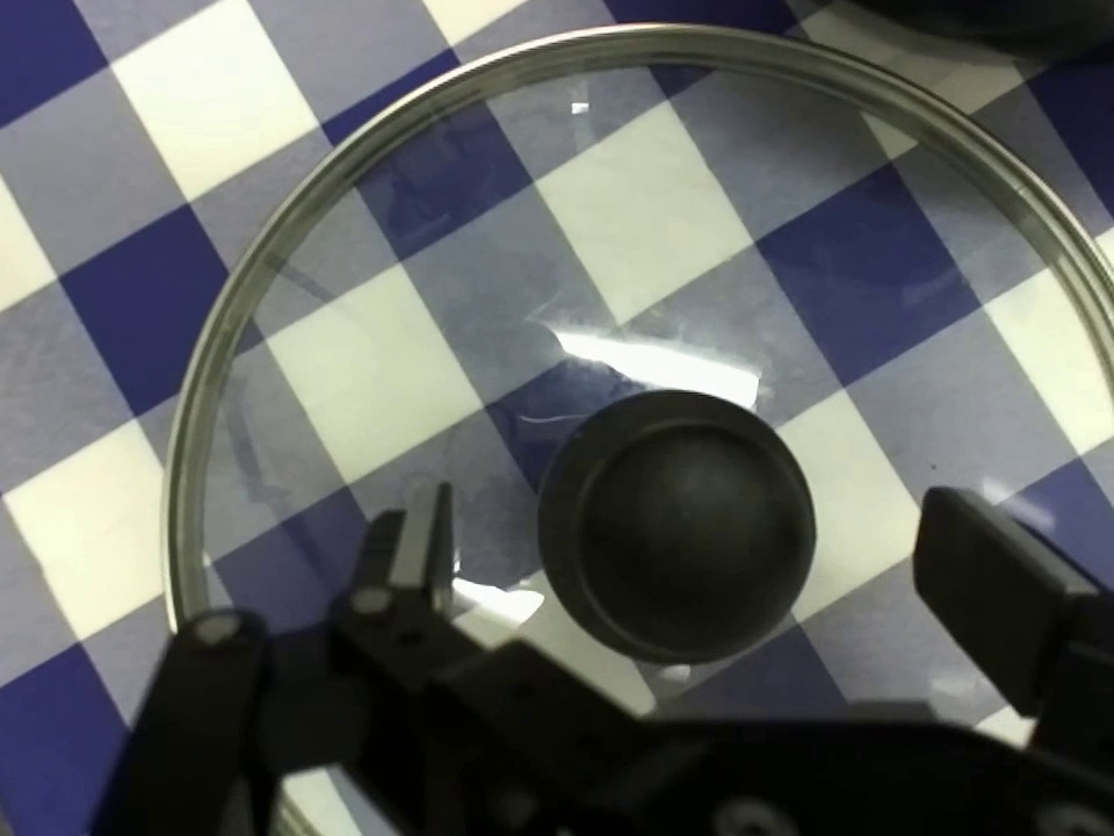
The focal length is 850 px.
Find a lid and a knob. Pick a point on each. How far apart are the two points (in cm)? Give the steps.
Lid: at (678, 465), depth ~ 16.5 cm
Knob: at (678, 528), depth ~ 16.4 cm
Difference in the image plane ~ 1.2 cm
Depth difference = 16.5 - 16.4 = 0.1 cm
Total distance = sqrt(difference in the image plane**2 + depth difference**2) = sqrt(1.2**2 + 0.1**2) = 1.2 cm
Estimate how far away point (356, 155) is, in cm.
22.0
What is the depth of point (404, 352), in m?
0.22
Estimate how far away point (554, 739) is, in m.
0.09
